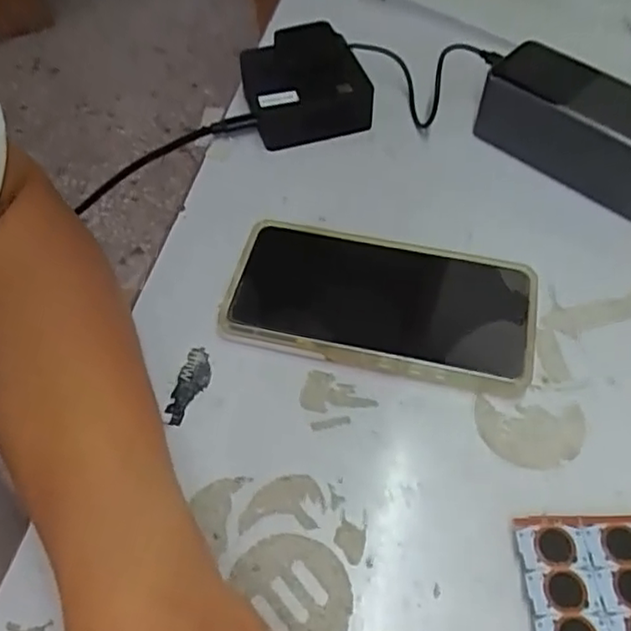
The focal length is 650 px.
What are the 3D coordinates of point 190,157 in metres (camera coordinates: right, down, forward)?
(-0.292, -0.368, 1.511)

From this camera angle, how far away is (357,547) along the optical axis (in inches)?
11.47

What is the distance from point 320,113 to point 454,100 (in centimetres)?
9.7

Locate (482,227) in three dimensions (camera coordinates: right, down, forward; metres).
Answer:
(0.121, -0.064, 0.471)

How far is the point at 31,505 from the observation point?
10.39 inches

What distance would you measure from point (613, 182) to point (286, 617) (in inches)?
12.08

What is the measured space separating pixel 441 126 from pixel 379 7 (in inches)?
6.83

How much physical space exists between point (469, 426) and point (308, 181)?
0.23 metres

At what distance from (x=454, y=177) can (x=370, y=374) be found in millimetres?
194

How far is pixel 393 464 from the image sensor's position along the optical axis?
1.032 ft

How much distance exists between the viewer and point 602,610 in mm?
271

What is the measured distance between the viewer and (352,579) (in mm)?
287

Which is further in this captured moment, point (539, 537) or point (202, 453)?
point (202, 453)

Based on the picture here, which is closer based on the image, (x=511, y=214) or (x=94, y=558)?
(x=94, y=558)

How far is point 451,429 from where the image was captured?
327 millimetres

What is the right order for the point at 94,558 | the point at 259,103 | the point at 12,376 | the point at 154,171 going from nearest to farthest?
1. the point at 94,558
2. the point at 12,376
3. the point at 259,103
4. the point at 154,171

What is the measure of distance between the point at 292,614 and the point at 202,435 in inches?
3.71

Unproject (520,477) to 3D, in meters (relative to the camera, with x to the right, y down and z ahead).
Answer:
(0.099, 0.078, 0.314)

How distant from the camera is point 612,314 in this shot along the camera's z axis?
1.188 ft

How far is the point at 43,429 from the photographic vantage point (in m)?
0.27

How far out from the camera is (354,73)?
429mm

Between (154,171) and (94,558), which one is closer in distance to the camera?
(94,558)

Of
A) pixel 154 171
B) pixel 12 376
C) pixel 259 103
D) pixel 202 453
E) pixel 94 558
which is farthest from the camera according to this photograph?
pixel 154 171
